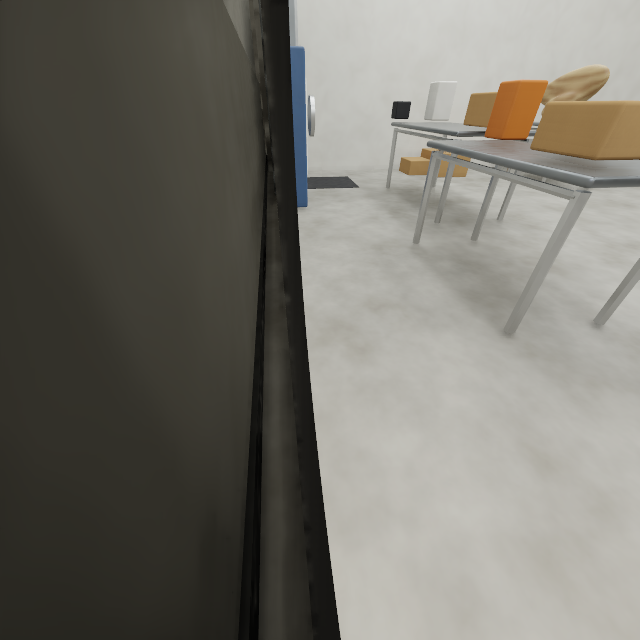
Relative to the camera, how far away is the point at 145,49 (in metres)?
0.333

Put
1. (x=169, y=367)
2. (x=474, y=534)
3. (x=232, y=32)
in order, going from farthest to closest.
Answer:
(x=232, y=32), (x=474, y=534), (x=169, y=367)

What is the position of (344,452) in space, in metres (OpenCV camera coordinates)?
(0.083, 0.451, 0.960)

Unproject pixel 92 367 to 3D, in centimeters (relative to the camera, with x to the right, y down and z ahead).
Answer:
(-16.1, 3.4, 20.0)

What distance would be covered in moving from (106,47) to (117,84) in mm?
26

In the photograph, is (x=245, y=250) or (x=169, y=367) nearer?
(x=169, y=367)

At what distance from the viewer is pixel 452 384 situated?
3.929 feet

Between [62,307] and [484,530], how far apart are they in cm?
105.2

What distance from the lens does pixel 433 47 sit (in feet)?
14.200

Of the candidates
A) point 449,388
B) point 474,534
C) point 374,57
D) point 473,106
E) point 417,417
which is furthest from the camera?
point 374,57

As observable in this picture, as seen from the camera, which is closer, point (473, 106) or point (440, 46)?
point (473, 106)

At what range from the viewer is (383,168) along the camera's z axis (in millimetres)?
5260

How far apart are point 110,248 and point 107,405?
0.412 feet

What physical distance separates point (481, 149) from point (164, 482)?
200.7cm

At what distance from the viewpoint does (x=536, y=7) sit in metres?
4.222

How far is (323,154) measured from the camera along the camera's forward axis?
4982mm

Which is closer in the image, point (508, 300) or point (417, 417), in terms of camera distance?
point (417, 417)

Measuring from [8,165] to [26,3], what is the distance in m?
0.110

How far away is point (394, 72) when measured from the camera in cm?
444.2

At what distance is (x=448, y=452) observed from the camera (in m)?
0.962

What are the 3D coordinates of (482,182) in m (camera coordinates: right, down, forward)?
(2.538, -2.147, 4.405)

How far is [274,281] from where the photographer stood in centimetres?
188.8

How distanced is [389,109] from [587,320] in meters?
4.746
